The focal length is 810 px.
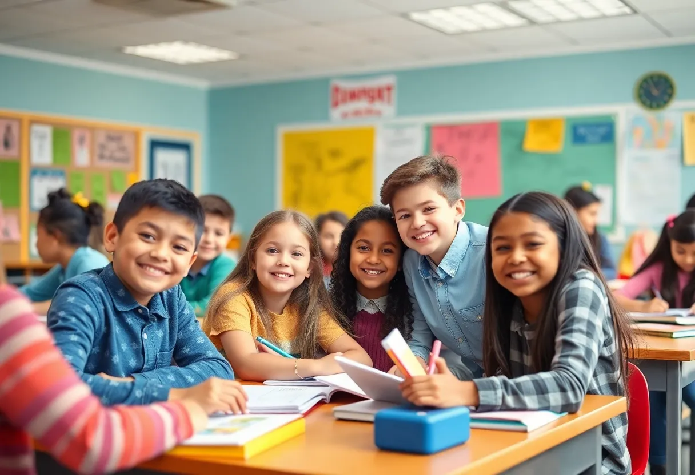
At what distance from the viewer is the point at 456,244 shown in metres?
2.05

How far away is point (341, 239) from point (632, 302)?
131cm

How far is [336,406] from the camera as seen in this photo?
1487 mm

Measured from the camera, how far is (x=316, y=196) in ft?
21.5

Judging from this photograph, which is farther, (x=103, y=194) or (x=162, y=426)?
(x=103, y=194)

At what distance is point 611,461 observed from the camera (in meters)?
1.63

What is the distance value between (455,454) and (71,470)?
624mm

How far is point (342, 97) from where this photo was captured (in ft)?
21.0

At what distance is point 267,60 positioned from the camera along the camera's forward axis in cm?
605

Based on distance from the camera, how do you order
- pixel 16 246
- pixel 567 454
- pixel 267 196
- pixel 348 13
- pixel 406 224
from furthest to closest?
pixel 267 196 → pixel 16 246 → pixel 348 13 → pixel 406 224 → pixel 567 454

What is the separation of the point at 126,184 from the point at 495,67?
2982mm

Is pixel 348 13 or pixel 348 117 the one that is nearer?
pixel 348 13

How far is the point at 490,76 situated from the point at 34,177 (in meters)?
3.33

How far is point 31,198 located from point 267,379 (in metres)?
4.48

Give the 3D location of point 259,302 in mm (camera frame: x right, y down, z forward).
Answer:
(-224, 165, 2049)

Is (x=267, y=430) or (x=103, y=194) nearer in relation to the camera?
(x=267, y=430)

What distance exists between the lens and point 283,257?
80.6 inches

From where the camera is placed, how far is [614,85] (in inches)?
210

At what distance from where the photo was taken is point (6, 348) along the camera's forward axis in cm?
97

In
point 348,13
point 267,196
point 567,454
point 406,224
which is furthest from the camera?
point 267,196

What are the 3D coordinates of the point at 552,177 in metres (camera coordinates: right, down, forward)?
(1.41, -0.41, 5.52)

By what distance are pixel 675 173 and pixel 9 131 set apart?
14.6ft

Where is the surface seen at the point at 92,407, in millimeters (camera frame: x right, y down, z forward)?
(-317, 211, 1002)
